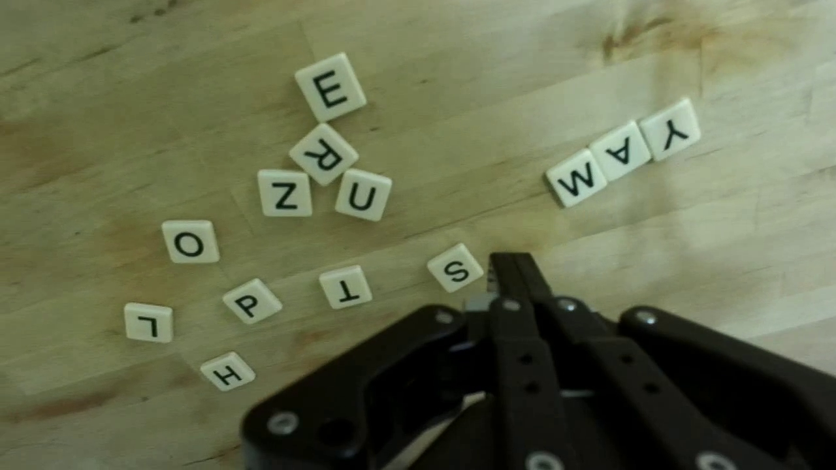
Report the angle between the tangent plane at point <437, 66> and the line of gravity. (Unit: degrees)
90°
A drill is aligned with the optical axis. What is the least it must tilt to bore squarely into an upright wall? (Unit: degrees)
58°
